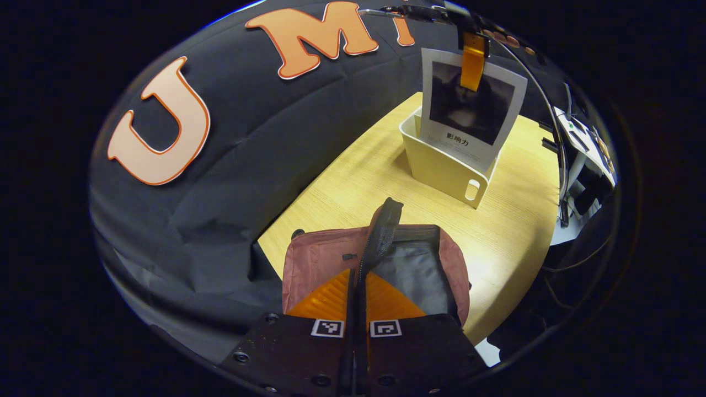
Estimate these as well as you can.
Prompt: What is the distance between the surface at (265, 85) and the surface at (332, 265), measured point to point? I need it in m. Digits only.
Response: 0.493

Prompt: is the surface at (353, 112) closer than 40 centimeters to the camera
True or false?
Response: False

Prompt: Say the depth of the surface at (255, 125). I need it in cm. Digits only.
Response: 34.3

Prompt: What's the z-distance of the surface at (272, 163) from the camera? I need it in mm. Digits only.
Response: 456

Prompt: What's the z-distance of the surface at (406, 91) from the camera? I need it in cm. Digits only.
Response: 68.4

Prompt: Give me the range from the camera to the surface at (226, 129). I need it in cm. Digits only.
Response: 29.3

